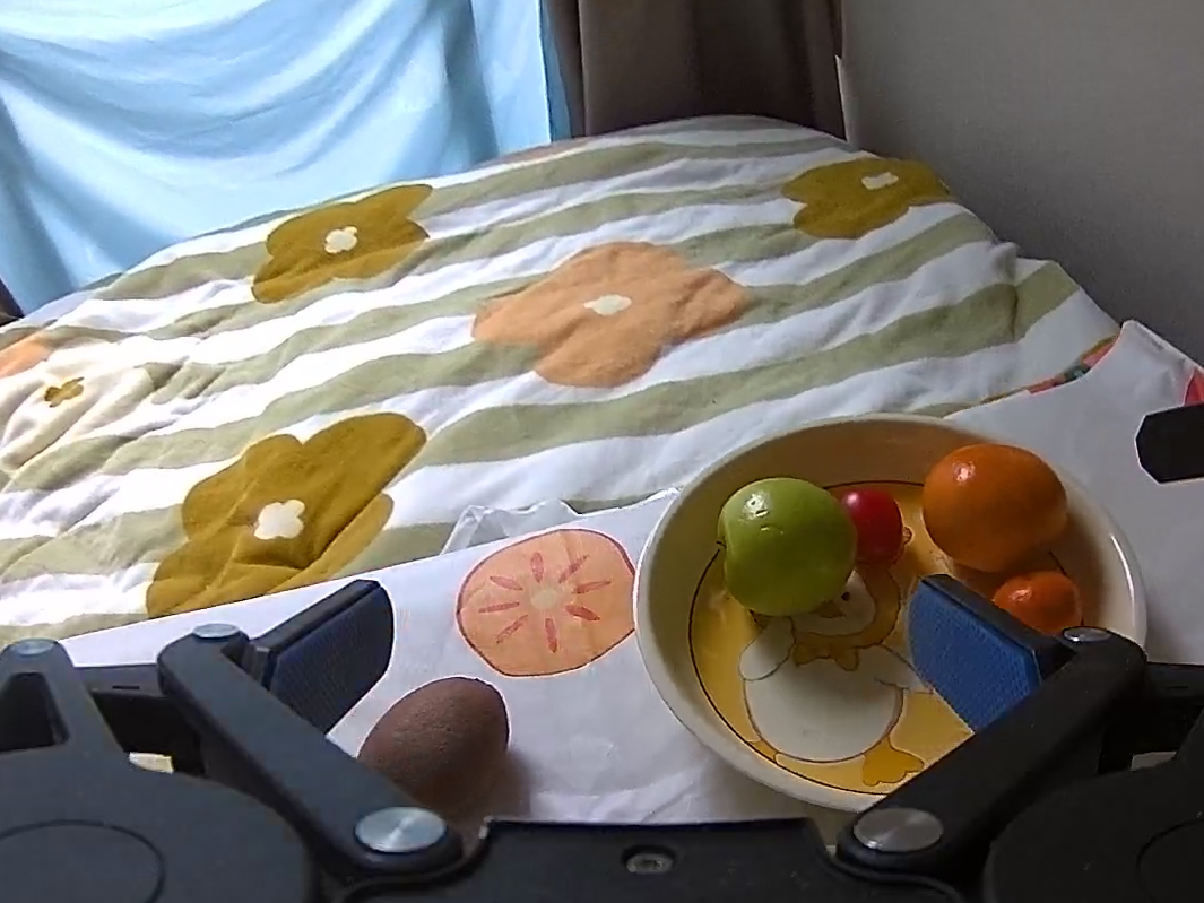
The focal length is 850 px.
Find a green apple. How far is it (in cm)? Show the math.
Location: (786, 534)
Edge pixels: (787, 477), (787, 615)
Apparent span = 615 - 477 = 138 px
Actual span ≈ 5.5 cm
Distance from the camera = focal length * actual span / apparent span = 850 * 5.5 / 138 = 33.9 cm
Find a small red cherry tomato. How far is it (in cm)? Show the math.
Location: (874, 513)
Edge pixels: (864, 488), (887, 562)
Apparent span = sqrt((887 - 864)^2 + (562 - 488)^2) = 77 px
Actual span ≈ 3.3 cm
Distance from the camera = focal length * actual span / apparent span = 850 * 3.3 / 77 = 36.4 cm
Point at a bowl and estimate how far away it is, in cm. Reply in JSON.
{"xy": [817, 708], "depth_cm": 30.1}
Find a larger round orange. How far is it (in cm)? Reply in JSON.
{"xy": [993, 503], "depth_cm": 31.6}
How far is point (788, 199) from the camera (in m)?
1.11
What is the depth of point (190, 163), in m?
1.40
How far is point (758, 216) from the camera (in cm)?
108.0
